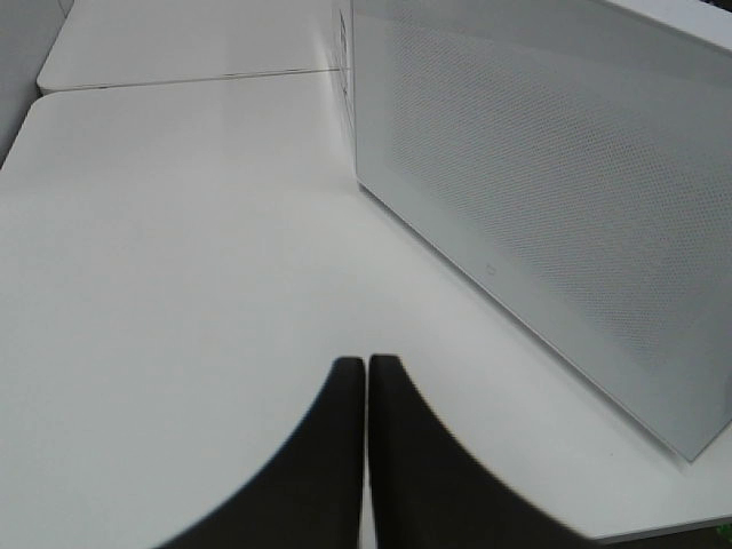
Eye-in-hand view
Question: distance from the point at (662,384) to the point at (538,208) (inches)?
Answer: 5.0 inches

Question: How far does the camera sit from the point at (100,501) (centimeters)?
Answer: 34.3 centimeters

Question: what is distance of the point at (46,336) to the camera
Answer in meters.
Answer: 0.428 meters

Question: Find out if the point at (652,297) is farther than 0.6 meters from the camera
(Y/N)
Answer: N

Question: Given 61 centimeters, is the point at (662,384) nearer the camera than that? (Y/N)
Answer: Y

